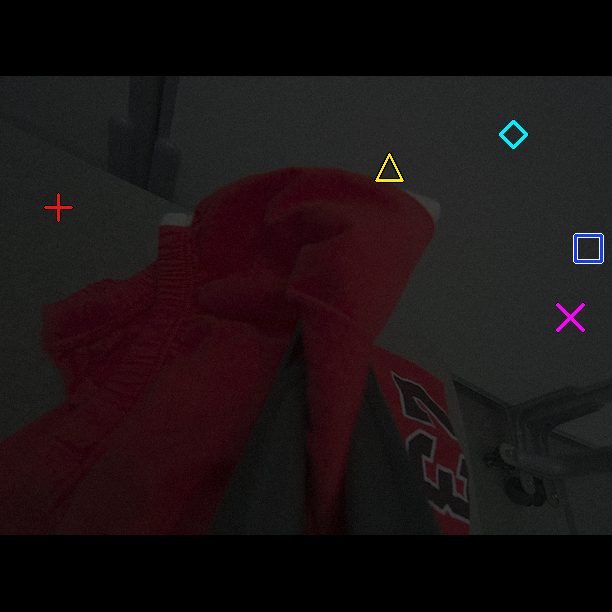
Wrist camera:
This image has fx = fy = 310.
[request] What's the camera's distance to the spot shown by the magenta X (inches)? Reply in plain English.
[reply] Approximately 24.3 inches.
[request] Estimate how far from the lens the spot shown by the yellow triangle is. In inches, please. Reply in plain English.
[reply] 17.9 inches.
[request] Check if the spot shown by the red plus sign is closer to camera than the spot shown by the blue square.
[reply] yes
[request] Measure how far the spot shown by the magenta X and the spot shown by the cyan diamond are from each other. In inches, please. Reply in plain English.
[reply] Approximately 17.6 inches.
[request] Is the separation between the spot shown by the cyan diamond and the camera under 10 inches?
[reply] no
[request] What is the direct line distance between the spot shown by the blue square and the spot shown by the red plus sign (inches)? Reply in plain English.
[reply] Close to 27.8 inches.
